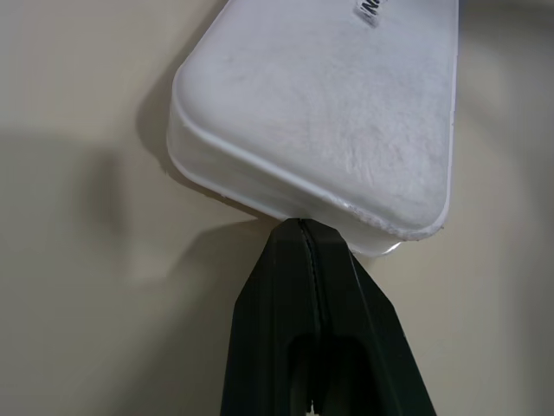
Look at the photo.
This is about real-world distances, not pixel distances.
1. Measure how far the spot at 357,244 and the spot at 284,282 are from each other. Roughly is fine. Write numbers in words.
Four centimetres.
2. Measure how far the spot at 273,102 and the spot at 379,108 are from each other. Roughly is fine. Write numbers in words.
Three centimetres.
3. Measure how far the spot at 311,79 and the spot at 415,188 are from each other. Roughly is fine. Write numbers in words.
Four centimetres.
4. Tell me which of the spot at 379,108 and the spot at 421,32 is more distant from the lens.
The spot at 421,32.
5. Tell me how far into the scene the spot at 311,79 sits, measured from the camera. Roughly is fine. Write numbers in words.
Nine centimetres.
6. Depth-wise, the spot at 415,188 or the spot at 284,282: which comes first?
The spot at 284,282.
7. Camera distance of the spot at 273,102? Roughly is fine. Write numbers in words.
Nine centimetres.
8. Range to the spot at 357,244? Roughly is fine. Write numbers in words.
Ten centimetres.
